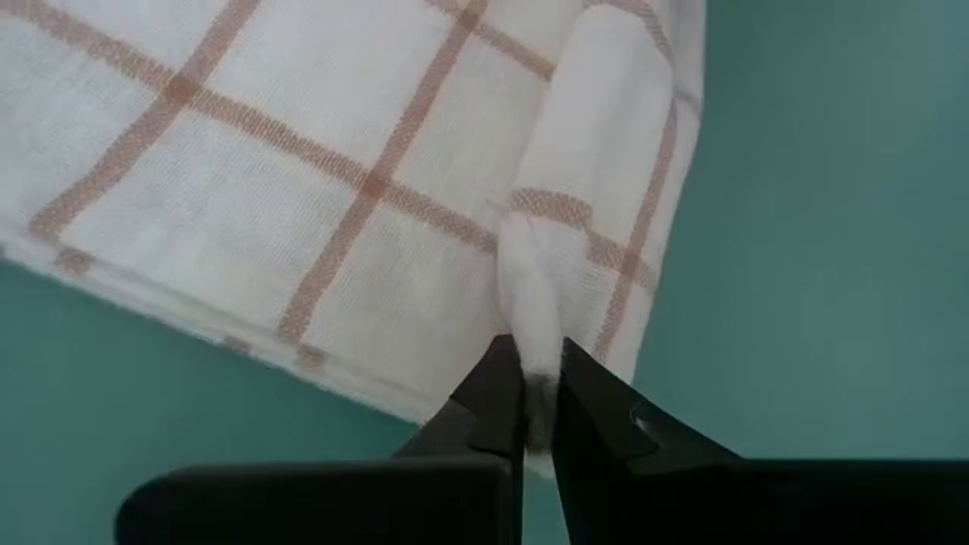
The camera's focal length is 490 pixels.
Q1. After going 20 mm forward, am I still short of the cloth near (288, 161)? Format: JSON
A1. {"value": true}

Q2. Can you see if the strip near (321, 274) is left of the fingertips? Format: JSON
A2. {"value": true}

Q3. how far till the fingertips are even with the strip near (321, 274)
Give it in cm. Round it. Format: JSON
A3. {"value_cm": 2}

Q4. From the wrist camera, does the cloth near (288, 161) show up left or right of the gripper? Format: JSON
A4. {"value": "left"}

